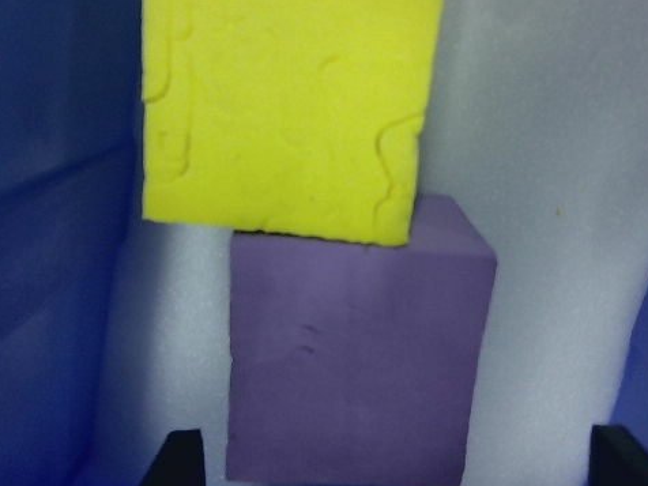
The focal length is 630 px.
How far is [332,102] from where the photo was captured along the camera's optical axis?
0.409ft

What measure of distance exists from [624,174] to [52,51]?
158 millimetres

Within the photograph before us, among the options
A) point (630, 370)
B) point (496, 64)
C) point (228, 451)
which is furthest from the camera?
point (630, 370)

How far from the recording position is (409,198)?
130 millimetres

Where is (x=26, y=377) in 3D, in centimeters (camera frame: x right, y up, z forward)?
(-7.2, -3.3, 15.8)

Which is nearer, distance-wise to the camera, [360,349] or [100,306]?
[360,349]

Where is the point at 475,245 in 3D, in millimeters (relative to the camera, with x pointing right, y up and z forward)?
(34, -1, 141)

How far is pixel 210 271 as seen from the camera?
194 mm

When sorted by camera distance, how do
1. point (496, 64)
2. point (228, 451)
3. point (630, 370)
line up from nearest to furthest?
1. point (228, 451)
2. point (496, 64)
3. point (630, 370)

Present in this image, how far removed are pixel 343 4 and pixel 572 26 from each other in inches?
3.40

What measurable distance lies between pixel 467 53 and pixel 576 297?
8.3 centimetres

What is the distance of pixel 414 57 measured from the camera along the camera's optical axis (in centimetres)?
12.2

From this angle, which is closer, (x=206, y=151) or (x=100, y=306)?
(x=206, y=151)

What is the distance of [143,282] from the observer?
0.195 m

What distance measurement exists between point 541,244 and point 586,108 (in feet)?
0.139

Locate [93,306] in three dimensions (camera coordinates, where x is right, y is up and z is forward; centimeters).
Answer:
(-6.7, -1.9, 18.8)

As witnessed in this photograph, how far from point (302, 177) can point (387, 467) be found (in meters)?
0.072

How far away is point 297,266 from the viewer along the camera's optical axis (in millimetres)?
136

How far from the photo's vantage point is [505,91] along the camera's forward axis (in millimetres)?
179

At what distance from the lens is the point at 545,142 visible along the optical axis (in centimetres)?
18.3

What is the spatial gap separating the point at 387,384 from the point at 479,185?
0.073 m

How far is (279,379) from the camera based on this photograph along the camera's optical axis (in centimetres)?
14.4

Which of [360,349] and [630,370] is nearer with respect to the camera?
[360,349]
